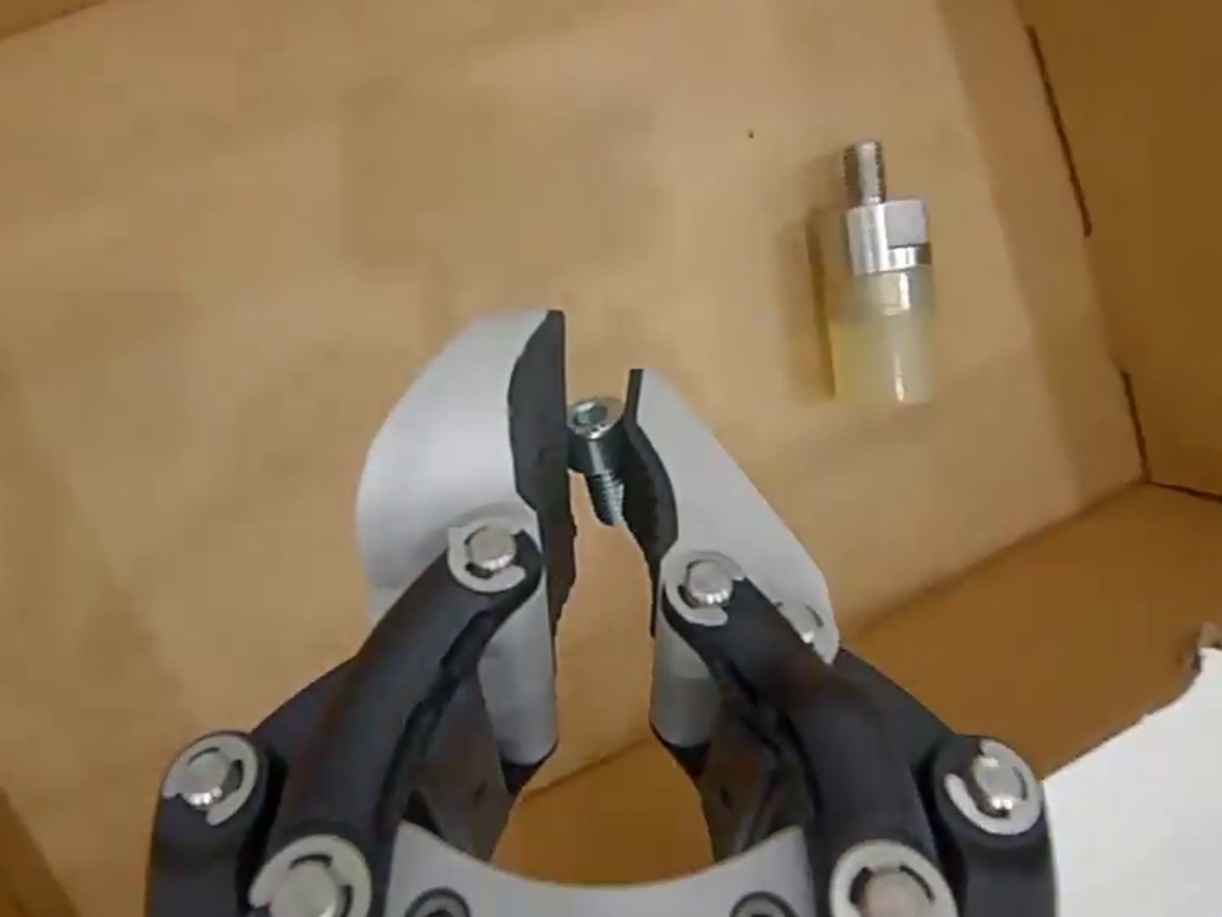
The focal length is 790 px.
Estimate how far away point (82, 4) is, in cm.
14.9
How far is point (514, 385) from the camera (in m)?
0.117
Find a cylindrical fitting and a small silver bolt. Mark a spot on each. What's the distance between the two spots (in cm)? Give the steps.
Cylindrical fitting: pixel (878, 301), depth ~ 17.5 cm
Small silver bolt: pixel (597, 457), depth ~ 12.8 cm
Offset across the image ~ 7.0 cm
Depth offset = 17.5 - 12.8 = 4.7 cm
Distance = sqrt(offset across the image**2 + depth offset**2) = sqrt(7.0**2 + 4.7**2) = 8.4 cm
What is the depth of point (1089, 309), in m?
0.205
